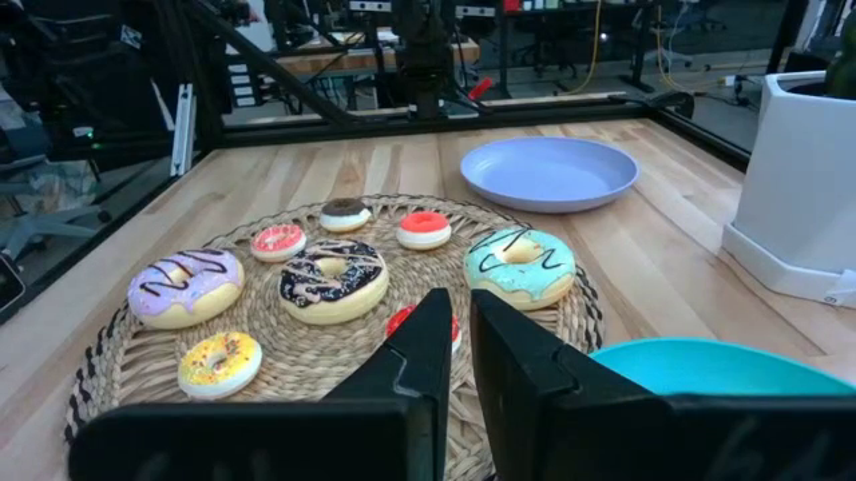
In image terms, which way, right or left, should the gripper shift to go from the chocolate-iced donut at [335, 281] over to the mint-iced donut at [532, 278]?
right
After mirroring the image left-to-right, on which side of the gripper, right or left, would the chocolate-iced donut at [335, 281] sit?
right
